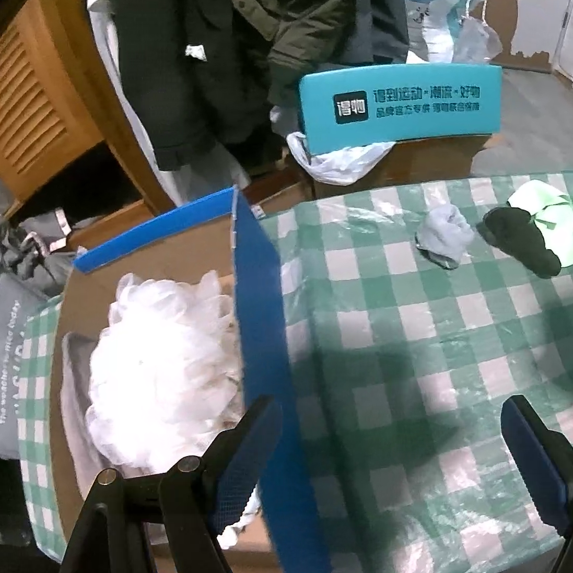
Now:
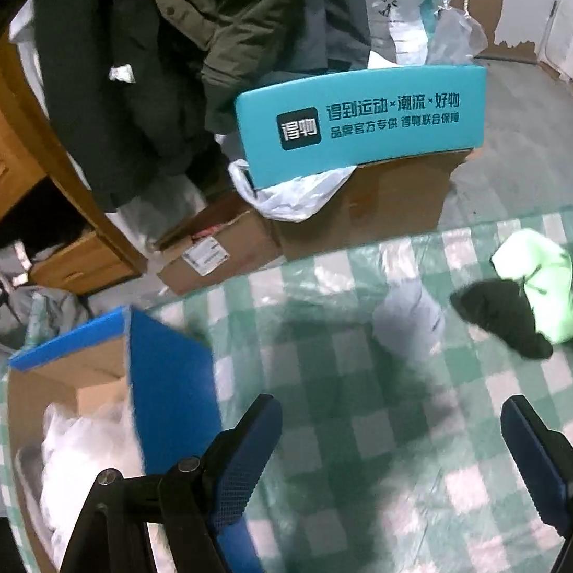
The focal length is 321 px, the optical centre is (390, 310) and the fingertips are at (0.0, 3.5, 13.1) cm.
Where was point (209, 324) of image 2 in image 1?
[278, 237]
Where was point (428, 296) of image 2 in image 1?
[461, 215]
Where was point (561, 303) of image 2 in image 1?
[566, 234]
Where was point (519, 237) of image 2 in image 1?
[529, 185]
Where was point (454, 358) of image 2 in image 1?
[481, 269]
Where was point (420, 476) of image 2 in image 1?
[457, 358]
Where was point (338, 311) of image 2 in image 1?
[389, 228]
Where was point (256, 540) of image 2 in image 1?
[304, 420]
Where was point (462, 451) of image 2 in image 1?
[491, 342]
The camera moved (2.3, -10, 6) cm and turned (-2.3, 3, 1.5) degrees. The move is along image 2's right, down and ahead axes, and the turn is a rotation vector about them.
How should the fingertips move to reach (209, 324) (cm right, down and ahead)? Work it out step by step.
Match in image 1: (278, 237)
Lens distortion: too large to triangulate
Estimated depth ≈ 25.2 cm
Right of the camera ≈ -16.0 cm
Down from the camera ≈ 1.2 cm
From the fingertips = (right, down, depth) - fingertips = (-16.0, 1.2, 25.2) - (0.0, 3.5, 13.1) = (-16.0, -2.3, 12.1) cm
Is that point where the fingertips would close? no
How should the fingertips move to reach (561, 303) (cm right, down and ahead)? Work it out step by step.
Match in image 1: (566, 234)
Lens distortion: too large to triangulate
Estimated depth ≈ 28.2 cm
Right of the camera ≈ 16.7 cm
Down from the camera ≈ -0.7 cm
From the fingertips = (right, down, depth) - fingertips = (16.7, -0.7, 28.2) - (0.0, 3.5, 13.1) = (16.7, -4.2, 15.1) cm
Is that point where the fingertips would close? no
